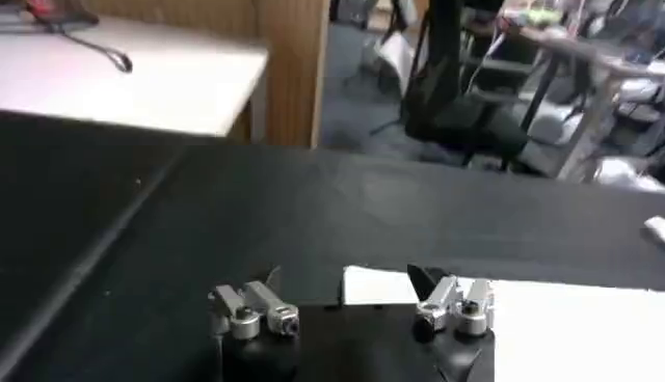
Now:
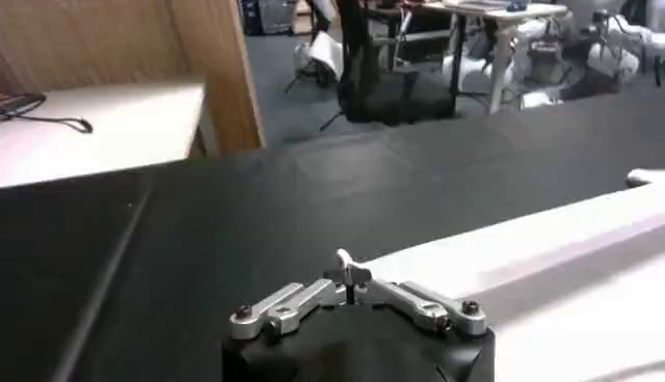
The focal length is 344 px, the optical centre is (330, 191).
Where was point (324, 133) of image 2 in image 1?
[376, 139]
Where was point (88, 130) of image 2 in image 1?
[127, 70]
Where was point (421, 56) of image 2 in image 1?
[493, 86]
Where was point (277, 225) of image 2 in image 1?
[326, 279]
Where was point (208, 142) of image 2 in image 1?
[256, 118]
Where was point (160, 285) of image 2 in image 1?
[132, 335]
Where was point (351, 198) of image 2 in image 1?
[436, 266]
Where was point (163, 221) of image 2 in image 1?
[171, 220]
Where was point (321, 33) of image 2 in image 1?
[396, 34]
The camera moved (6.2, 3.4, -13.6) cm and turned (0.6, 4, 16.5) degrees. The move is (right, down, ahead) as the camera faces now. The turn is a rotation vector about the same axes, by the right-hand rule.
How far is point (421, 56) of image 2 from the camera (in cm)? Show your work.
Same point in image 1: (493, 86)
Lens distortion: small
With the camera's turn undone = (493, 86) rotated by (-0.6, -4, -16.5) degrees = (430, 55)
Parallax in x = 430 - 421 = 9 px, too small to triangulate
Depth by eye ≈ 385.8 cm
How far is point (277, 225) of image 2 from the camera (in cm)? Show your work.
Same point in image 1: (326, 279)
Lens distortion: small
With the camera's turn undone = (326, 279) rotated by (-0.6, -4, -16.5) degrees = (328, 284)
Parallax in y = 284 - 225 = 59 px
Pixels from centre = 284 - 191 = 93 px
Depth = (focal length × move down - pixels from centre × move ahead) / parallax = (344 × 3.4 - 93 × (-13.6)) / 59 = (1169.6 - (-1264.8)) / 59 = 2434.4 / 59 = 41.3 cm
